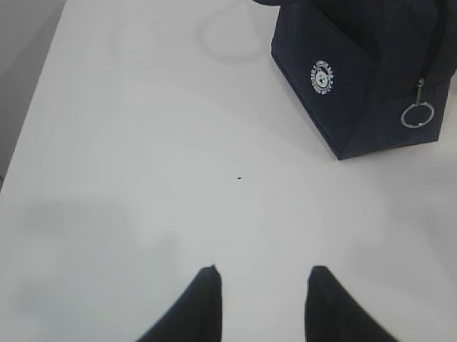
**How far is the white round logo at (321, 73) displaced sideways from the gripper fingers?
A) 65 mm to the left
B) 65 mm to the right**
B

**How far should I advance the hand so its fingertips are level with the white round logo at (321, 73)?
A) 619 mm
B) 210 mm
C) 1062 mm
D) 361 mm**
D

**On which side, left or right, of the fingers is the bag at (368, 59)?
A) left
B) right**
B

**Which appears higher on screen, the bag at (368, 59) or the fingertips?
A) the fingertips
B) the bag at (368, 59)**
B

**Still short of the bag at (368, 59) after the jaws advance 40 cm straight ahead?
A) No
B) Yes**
A

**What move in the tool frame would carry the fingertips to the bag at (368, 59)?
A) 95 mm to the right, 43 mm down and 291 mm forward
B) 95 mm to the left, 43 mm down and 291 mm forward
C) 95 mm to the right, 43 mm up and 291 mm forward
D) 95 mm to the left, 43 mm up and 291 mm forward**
C

